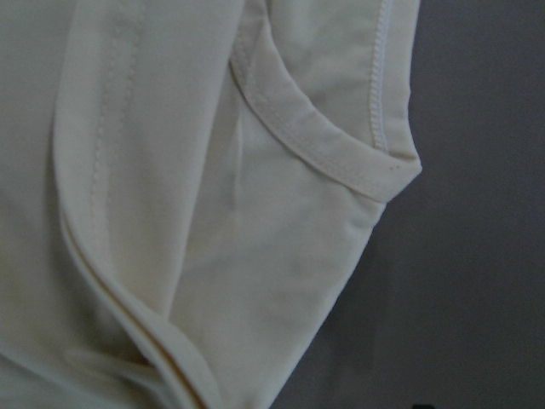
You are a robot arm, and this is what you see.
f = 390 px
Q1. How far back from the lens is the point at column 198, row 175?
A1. 135 mm

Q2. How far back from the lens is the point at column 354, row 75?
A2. 150 mm

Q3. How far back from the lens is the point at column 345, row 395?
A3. 166 mm

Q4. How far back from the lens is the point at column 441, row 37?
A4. 157 mm

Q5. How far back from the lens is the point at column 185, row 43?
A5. 130 mm

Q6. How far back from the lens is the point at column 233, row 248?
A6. 145 mm

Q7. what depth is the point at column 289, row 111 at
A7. 144 mm

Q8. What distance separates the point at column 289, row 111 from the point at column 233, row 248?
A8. 54 mm

